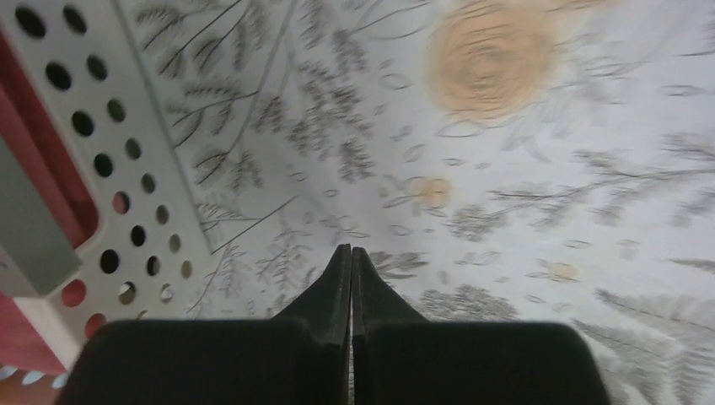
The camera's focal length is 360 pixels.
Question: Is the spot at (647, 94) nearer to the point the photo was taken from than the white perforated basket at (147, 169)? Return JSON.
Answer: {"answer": true}

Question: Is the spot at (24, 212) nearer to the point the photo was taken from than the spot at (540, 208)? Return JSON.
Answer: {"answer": true}

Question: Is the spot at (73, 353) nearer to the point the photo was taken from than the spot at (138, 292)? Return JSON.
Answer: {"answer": true}

